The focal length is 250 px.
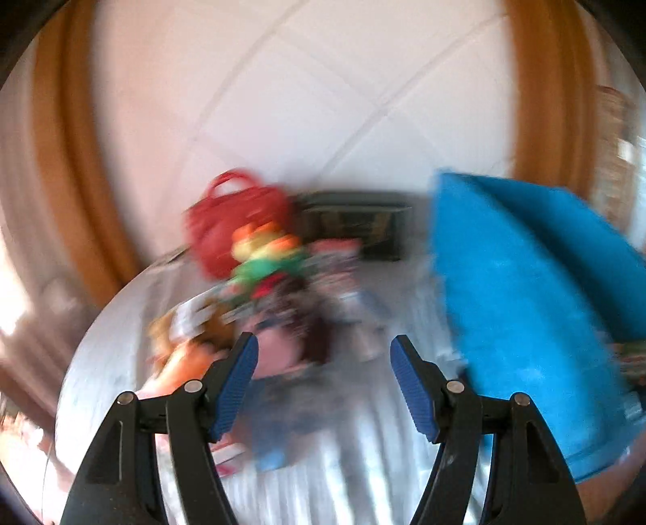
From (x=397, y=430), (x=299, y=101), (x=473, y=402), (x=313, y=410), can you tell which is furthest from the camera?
(x=299, y=101)

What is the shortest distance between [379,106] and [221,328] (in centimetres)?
69.6

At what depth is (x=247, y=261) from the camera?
538 millimetres

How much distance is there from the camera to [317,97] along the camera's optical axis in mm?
575

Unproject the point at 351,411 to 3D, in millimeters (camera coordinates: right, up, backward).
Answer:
(49, -229, -365)

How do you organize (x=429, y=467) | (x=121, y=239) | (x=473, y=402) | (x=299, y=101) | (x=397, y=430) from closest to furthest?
(x=473, y=402) < (x=429, y=467) < (x=397, y=430) < (x=299, y=101) < (x=121, y=239)

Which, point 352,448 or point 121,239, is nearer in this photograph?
point 352,448

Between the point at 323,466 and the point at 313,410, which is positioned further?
the point at 313,410

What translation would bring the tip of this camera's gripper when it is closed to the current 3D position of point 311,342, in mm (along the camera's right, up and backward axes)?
(-17, -86, -290)

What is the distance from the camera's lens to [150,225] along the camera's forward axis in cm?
79.8

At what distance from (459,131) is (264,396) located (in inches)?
34.53

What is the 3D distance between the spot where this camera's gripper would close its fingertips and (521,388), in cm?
23.6

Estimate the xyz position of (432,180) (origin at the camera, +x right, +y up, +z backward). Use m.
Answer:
(0.355, 0.297, -0.707)

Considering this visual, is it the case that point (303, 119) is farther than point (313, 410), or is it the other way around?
point (303, 119)

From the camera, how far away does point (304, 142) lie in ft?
2.152

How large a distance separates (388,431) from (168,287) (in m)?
0.724

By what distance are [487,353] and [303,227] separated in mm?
553

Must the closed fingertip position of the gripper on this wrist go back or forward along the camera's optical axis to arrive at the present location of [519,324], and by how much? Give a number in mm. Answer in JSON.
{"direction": "forward", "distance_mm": 70}

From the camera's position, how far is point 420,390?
0.077 m

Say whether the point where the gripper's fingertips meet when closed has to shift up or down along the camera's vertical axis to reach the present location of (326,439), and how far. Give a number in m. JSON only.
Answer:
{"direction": "down", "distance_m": 0.228}

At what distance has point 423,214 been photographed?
77.8 centimetres

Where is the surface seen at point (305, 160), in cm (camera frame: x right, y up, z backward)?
(-5.1, 33.4, -69.0)

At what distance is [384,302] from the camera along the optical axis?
55.8 cm

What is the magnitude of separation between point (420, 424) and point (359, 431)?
0.329 m

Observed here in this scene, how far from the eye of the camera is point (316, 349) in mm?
422

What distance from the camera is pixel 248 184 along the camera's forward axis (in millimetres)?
592

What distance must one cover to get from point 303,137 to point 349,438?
73.4cm
